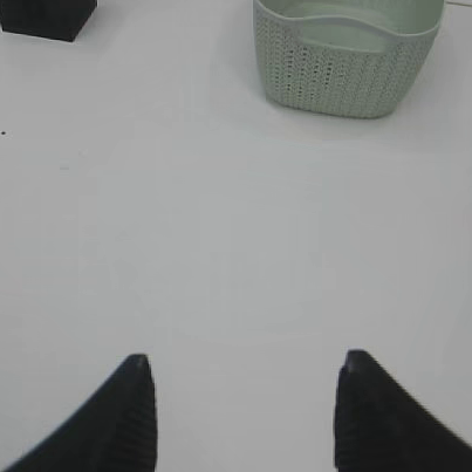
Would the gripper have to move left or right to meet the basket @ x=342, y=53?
right
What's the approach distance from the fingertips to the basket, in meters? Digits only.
0.365
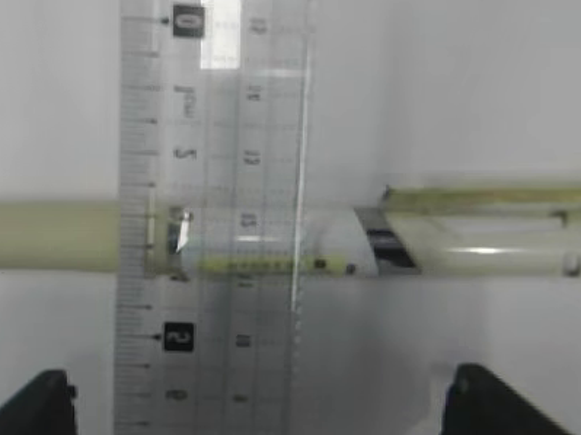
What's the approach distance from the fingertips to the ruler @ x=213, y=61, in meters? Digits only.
0.014
